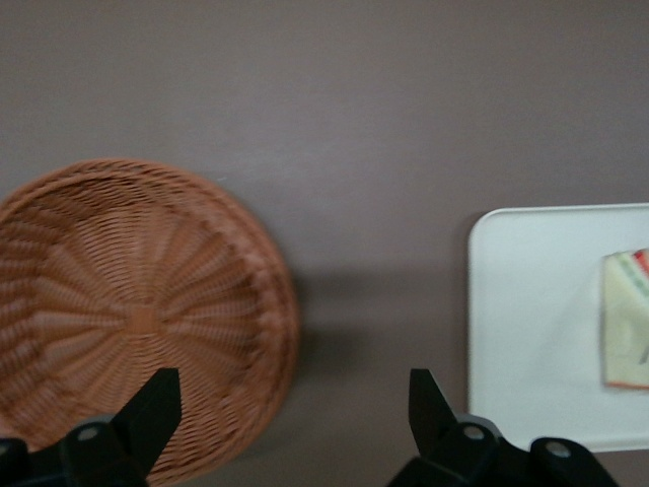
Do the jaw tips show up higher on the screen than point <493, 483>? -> Yes
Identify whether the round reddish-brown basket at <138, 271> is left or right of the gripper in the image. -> Left
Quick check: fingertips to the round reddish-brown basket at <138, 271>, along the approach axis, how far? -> 21.1 centimetres
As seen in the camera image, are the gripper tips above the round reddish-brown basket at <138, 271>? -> No
